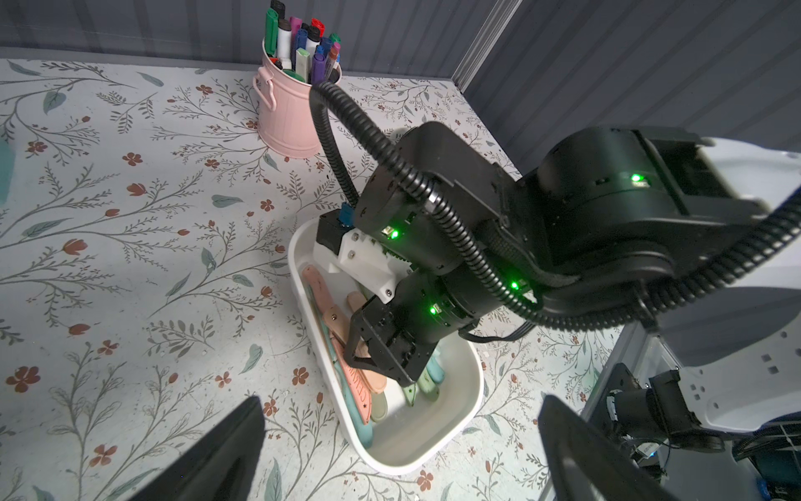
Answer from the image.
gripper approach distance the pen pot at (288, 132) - 34.3 centimeters
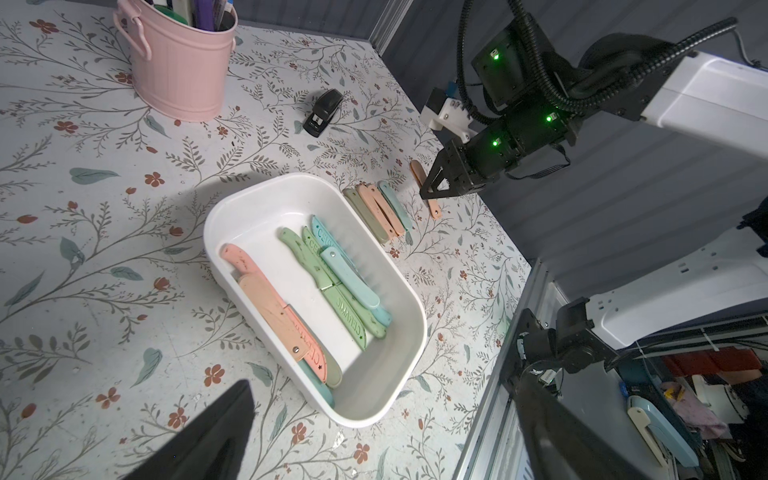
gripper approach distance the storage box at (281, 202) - 25.3 centimeters
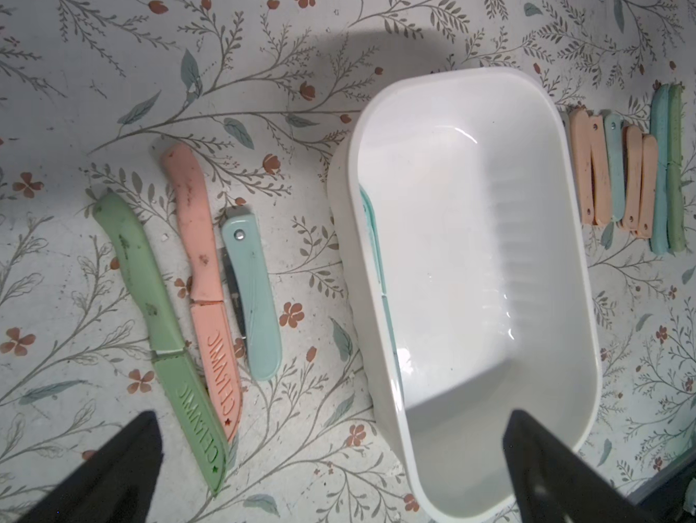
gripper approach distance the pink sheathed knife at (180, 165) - 12.9 centimeters
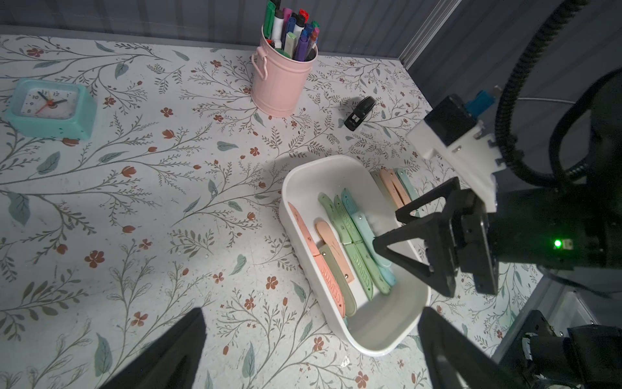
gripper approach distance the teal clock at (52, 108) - 21.3 centimeters
